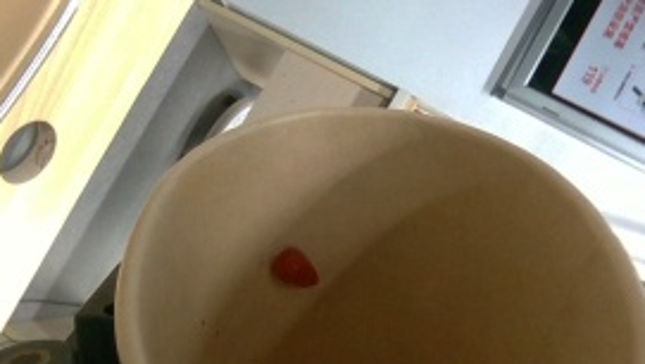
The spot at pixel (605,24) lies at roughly 144.4 cm from the camera.
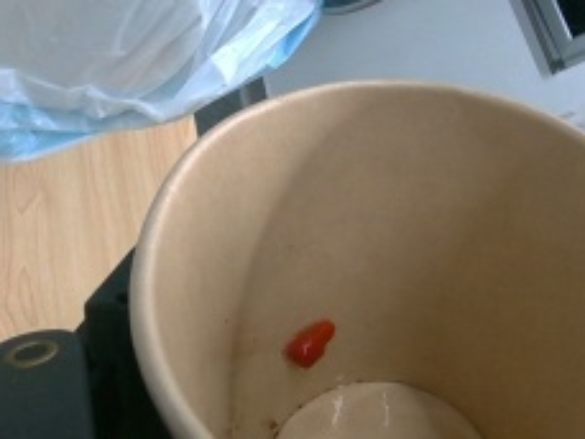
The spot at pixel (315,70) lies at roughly 173.6 cm from the camera.
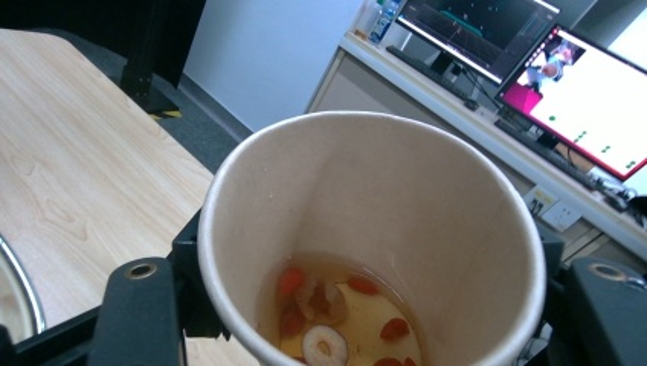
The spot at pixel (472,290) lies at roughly 8.5 cm from the camera.
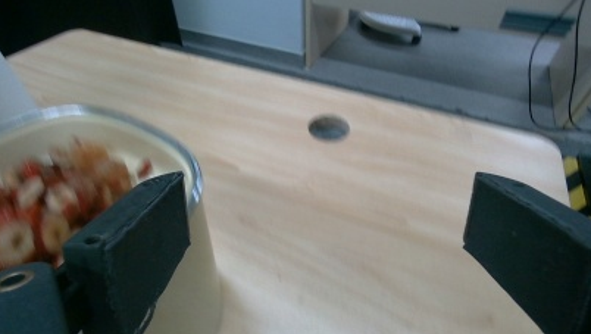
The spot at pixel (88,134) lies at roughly 19.9 cm from the camera.
